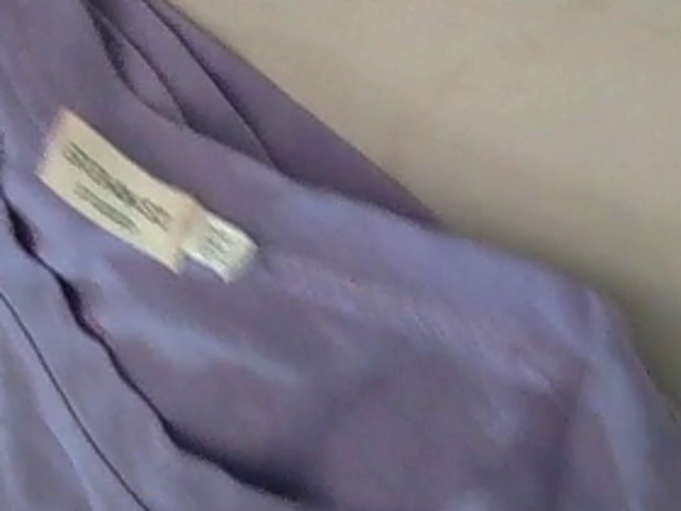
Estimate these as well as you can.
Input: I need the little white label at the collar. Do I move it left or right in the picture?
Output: right
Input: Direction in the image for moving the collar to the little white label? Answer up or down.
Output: up
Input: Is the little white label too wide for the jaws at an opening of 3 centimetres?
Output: no
